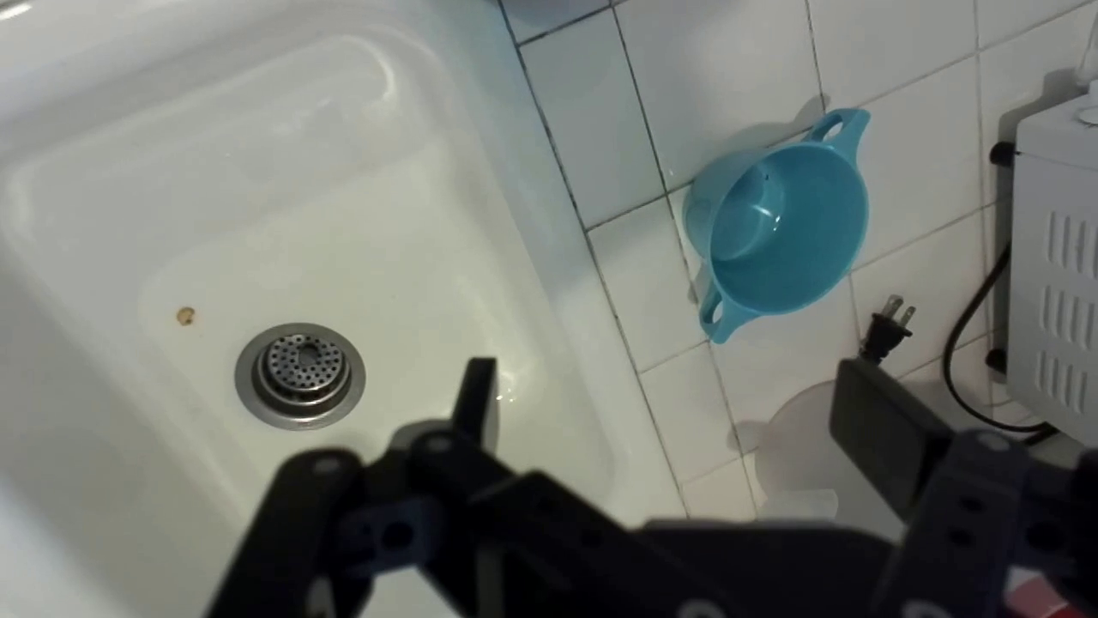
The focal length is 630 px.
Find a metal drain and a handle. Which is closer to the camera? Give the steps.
Metal drain: at (298, 366), depth ≈ 57.9 cm
Handle: at (852, 118), depth ≈ 32.8 cm
Depths: 32.8 < 57.9
Answer: handle
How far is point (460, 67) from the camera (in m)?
0.330
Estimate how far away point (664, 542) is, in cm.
9.2
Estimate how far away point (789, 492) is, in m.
0.418
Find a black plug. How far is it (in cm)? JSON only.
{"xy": [886, 336], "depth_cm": 45.6}
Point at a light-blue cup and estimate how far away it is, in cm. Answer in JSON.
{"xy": [775, 209], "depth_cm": 40.0}
